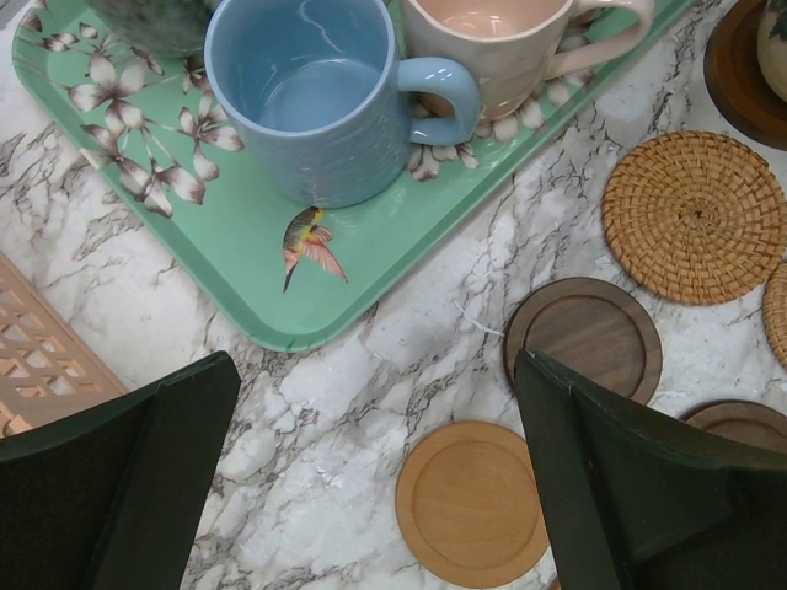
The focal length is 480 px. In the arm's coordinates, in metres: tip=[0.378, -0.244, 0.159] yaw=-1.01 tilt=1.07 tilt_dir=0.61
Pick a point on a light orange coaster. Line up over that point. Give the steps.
Light orange coaster: at (469, 507)
Spot straight below the gripper: (403, 378)
Offset right in the picture ≈ 0.037 m
Offset up in the picture ≈ -0.071 m
Picture right, in the arm's axes = (cos(yaw), sin(yaw)) = (cos(-1.01), sin(-1.01)) = (0.532, -0.847)
Picture up, in the arm's axes = (-sin(yaw), cos(yaw)) = (0.847, 0.532)
Move = offset right * picture right + offset up * picture up = 0.037 * (0.532, -0.847) + (-0.071) * (0.847, 0.532) = (-0.040, -0.069) m
Target = tip + move = (0.378, -0.244) + (-0.040, -0.069) = (0.338, -0.313) m
Distance to move = sqrt((-0.040)^2 + (-0.069)^2) = 0.080 m
Lined up before moving (within 0.02 m)? 0.080 >= 0.02, so no
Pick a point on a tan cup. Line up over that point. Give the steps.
Tan cup: at (504, 39)
Spot straight below the gripper: (403, 378)
Offset right in the picture ≈ 0.052 m
Offset up in the picture ≈ 0.145 m
Picture right, in the arm's axes = (cos(yaw), sin(yaw)) = (cos(-1.01), sin(-1.01)) = (0.532, -0.847)
Picture up, in the arm's axes = (-sin(yaw), cos(yaw)) = (0.847, 0.532)
Move = offset right * picture right + offset up * picture up = 0.052 * (0.532, -0.847) + 0.145 * (0.847, 0.532) = (0.150, 0.033) m
Target = tip + move = (0.378, -0.244) + (0.150, 0.033) = (0.528, -0.211) m
Distance to move = sqrt(0.150^2 + 0.033^2) = 0.154 m
Lined up before moving (within 0.02 m)? 0.154 >= 0.02, so no
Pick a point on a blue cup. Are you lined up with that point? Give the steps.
Blue cup: at (310, 79)
Spot straight below the gripper: (403, 378)
Offset right in the picture ≈ -0.056 m
Offset up in the picture ≈ 0.184 m
Picture right, in the arm's axes = (cos(yaw), sin(yaw)) = (cos(-1.01), sin(-1.01)) = (0.532, -0.847)
Picture up, in the arm's axes = (-sin(yaw), cos(yaw)) = (0.847, 0.532)
Move = offset right * picture right + offset up * picture up = -0.056 * (0.532, -0.847) + 0.184 * (0.847, 0.532) = (0.126, 0.145) m
Target = tip + move = (0.378, -0.244) + (0.126, 0.145) = (0.504, -0.099) m
Distance to move = sqrt(0.126^2 + 0.145^2) = 0.192 m
Lined up (within 0.02 m)? 0.192 >= 0.02, so no
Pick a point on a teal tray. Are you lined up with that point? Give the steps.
Teal tray: at (143, 117)
Spot straight below the gripper: (403, 378)
Offset right in the picture ≈ -0.173 m
Offset up in the picture ≈ 0.172 m
Picture right, in the arm's axes = (cos(yaw), sin(yaw)) = (cos(-1.01), sin(-1.01)) = (0.532, -0.847)
Picture up, in the arm's axes = (-sin(yaw), cos(yaw)) = (0.847, 0.532)
Move = offset right * picture right + offset up * picture up = -0.173 * (0.532, -0.847) + 0.172 * (0.847, 0.532) = (0.054, 0.238) m
Target = tip + move = (0.378, -0.244) + (0.054, 0.238) = (0.432, -0.006) m
Distance to move = sqrt(0.054^2 + 0.238^2) = 0.244 m
Lined up (within 0.02 m)? 0.244 >= 0.02, so no
